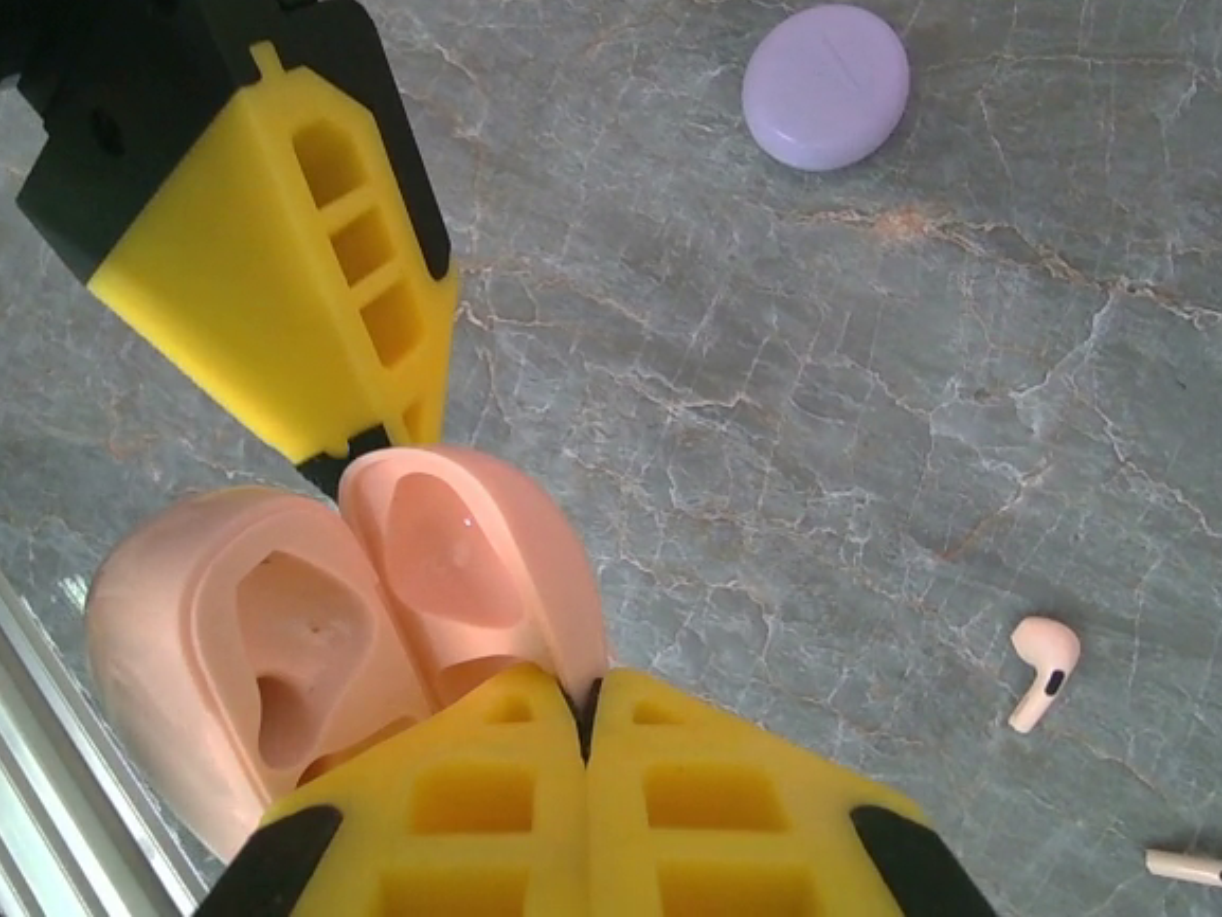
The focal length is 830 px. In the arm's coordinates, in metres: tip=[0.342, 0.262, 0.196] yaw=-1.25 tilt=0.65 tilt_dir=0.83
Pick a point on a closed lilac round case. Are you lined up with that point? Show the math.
Closed lilac round case: pixel (827, 87)
Spot straight below the gripper: (789, 570)
Offset right in the picture ≈ 0.017 m
Offset up in the picture ≈ 0.144 m
Picture right, in the arm's axes = (cos(yaw), sin(yaw)) = (cos(-1.25), sin(-1.25)) = (0.315, -0.949)
Picture up, in the arm's axes = (-sin(yaw), cos(yaw)) = (0.949, 0.315)
Move = offset right × picture right + offset up × picture up = 0.017 × (0.315, -0.949) + 0.144 × (0.949, 0.315) = (0.142, 0.029) m
New position = tip + move = (0.342, 0.262) + (0.142, 0.029) = (0.484, 0.291) m
Distance to move = √(0.142² + 0.029²) = 0.145 m
Lined up (within 0.02 m)? 0.145 ≥ 0.02, so no
